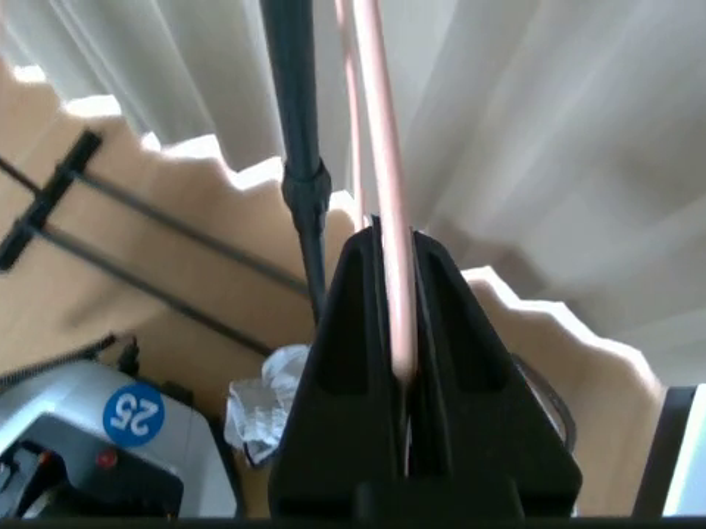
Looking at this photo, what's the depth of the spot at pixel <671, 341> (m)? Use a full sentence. The distance between the lens and the spot at pixel <671, 341> is 0.936 meters.
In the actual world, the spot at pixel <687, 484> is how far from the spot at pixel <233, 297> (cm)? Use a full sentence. The distance of the spot at pixel <687, 484> from the spot at pixel <233, 297> is about 98.1 centimeters.
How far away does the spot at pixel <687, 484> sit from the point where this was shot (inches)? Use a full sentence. The spot at pixel <687, 484> is at a depth of 35.8 inches.
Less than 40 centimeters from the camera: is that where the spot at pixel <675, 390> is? nope
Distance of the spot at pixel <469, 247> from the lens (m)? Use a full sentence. Relative to the camera, the spot at pixel <469, 247> sits at a depth of 1.000 meters.
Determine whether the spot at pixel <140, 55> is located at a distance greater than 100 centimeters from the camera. nope
